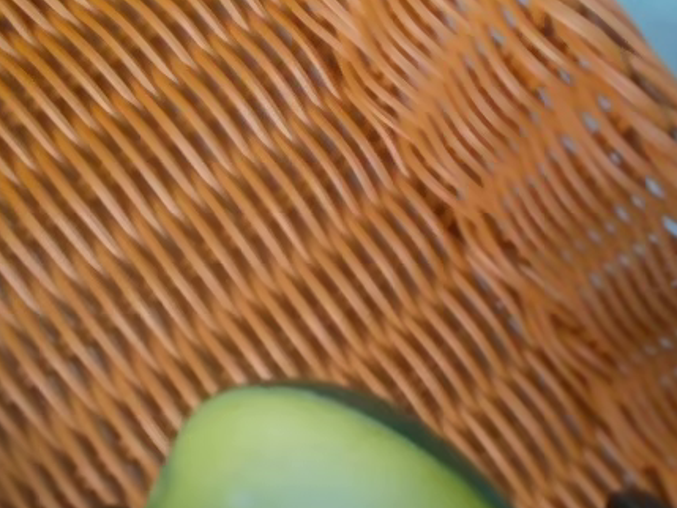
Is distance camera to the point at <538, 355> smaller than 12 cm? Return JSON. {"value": false}
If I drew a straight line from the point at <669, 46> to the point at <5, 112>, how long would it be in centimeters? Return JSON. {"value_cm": 16.7}
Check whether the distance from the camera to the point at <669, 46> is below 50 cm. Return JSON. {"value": true}
